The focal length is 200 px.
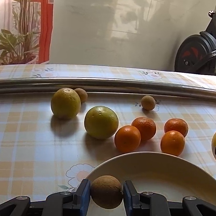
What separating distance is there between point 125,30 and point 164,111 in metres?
1.198

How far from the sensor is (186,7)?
1.352 metres

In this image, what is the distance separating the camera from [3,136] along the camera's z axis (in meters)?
0.248

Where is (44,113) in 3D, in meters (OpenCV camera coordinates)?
(-0.101, 0.007, 0.306)

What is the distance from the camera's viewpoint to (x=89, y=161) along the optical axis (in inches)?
9.48

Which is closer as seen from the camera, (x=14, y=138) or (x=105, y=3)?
(x=14, y=138)

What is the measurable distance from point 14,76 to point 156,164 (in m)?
0.341

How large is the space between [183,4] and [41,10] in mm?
1058

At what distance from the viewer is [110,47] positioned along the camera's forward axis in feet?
4.820

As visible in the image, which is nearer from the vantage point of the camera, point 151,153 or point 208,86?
point 151,153

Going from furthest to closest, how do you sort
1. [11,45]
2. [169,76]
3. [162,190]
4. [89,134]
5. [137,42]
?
[137,42]
[11,45]
[169,76]
[89,134]
[162,190]

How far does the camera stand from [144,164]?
0.225 m

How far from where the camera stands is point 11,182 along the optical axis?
19.3 centimetres

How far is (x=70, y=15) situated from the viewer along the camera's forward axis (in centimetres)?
124.2

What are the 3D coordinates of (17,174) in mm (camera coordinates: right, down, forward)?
(-106, 75, 204)

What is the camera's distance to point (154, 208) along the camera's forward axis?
8.1 cm

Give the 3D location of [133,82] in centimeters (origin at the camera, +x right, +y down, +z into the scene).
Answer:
(5.0, -5.1, 38.7)

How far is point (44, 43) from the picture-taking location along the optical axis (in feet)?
3.585

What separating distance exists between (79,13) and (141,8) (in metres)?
0.457

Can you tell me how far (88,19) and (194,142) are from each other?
1.236 m

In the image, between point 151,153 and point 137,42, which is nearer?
point 151,153

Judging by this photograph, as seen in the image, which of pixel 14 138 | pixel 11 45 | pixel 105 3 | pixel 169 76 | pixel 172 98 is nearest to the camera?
pixel 14 138

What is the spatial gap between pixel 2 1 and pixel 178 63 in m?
1.250
